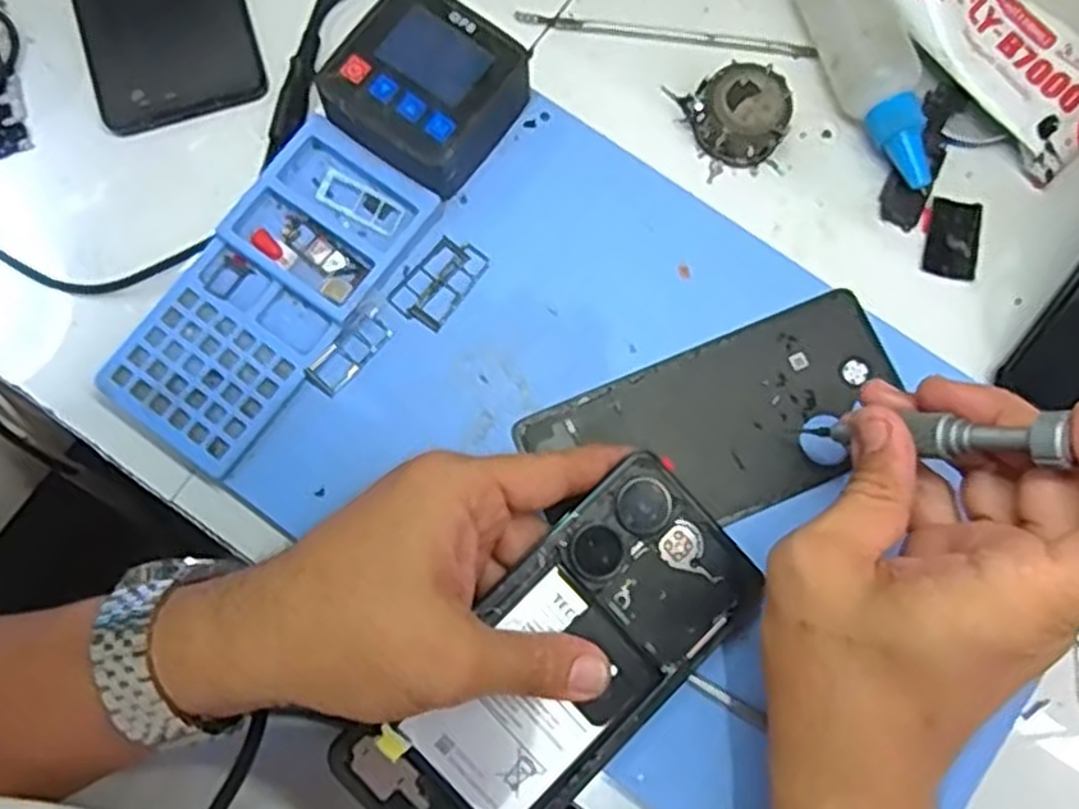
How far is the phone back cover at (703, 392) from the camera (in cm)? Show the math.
Edge pixels: (520, 451), (864, 311)
Real size ≈ 15.6 cm
Apparent size = √((864 - 520)² + (451 - 311)²) = 371 px
Focal length ≈ 860 px
Distance from the camera = focal length × real size / apparent size = 860 × 15.6 / 371 = 36.2 cm
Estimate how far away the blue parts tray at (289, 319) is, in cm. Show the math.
Edge pixels: (371, 156), (152, 435)
Real size ≈ 15.0 cm
Apparent size = √((371 - 152)² + (435 - 156)²) = 355 px
Distance from the camera = focal length × real size / apparent size = 860 × 15.0 / 355 = 36.3 cm
